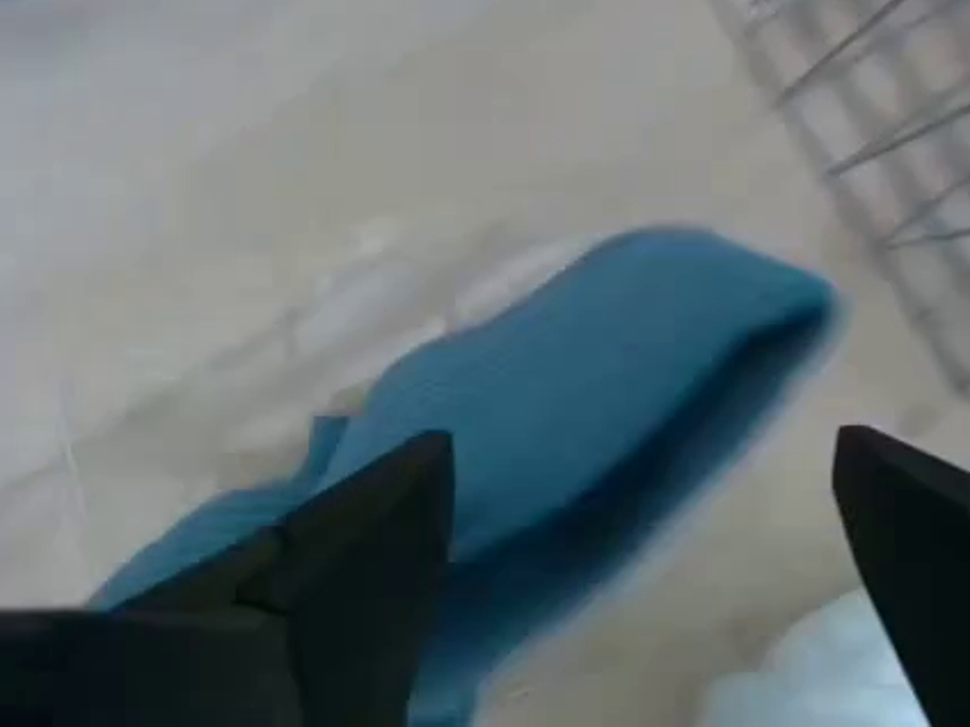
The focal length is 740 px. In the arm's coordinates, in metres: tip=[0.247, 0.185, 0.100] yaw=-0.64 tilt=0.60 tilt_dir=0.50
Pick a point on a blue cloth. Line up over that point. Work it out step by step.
Blue cloth: at (573, 433)
Spot straight below the gripper: (512, 457)
Gap right in the image ≈ 0.017 m
Gap up in the image ≈ 0.007 m
Image right, in the arm's axes = (cos(yaw), sin(yaw)) = (cos(-0.64), sin(-0.64)) = (0.802, -0.597)
Image up, in the arm's axes = (-sin(yaw), cos(yaw)) = (0.597, 0.802)
Move = gap right · image right + gap up · image up = 0.017 · (0.802, -0.597) + 0.007 · (0.597, 0.802) = (0.018, -0.005) m
Target = tip + move = (0.247, 0.185) + (0.018, -0.005) = (0.265, 0.180) m
Distance to move = √(0.018² + (-0.005)²) = 0.019 m
Lined up already (within 0.02 m)? 0.019 < 0.02, so yes
